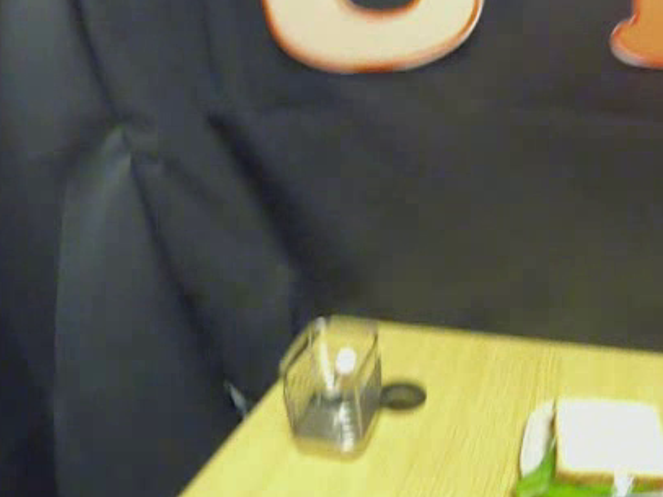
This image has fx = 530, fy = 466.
Operator: What's the camera depth reading for the spot at pixel (x=577, y=87)?
Robot: The estimated depth of the spot at pixel (x=577, y=87) from the camera is 50.2 centimetres.
Operator: what is distance of the spot at pixel (x=562, y=233) to the camera
Robot: The spot at pixel (x=562, y=233) is at a depth of 59.4 centimetres.
Operator: How far away from the viewer does the spot at pixel (x=582, y=69) sit?
Robot: Seen from the camera, the spot at pixel (x=582, y=69) lies at a depth of 49.0 centimetres.
Operator: How far back from the lens is the spot at pixel (x=546, y=209)?
Robot: The range from the camera to the spot at pixel (x=546, y=209) is 58.7 centimetres.
